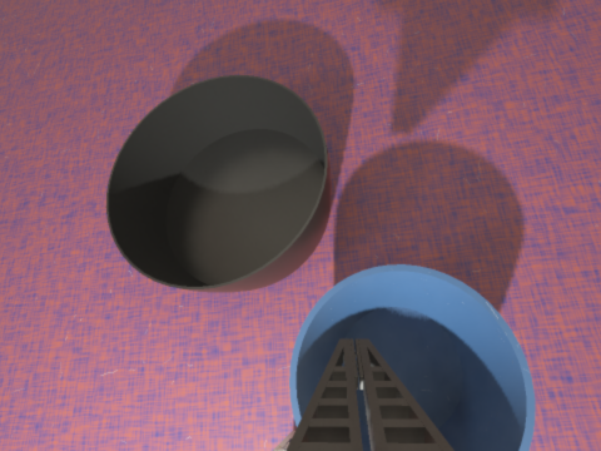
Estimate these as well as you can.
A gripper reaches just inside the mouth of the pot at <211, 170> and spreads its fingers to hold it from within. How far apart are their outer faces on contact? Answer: 7.4 in
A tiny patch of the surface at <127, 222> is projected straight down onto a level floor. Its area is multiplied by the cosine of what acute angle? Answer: 86 deg
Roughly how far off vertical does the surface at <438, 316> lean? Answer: 15 deg
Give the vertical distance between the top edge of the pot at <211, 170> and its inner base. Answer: 2.7 in
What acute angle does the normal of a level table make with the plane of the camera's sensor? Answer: 67 deg
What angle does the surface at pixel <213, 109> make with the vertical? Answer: 6 deg
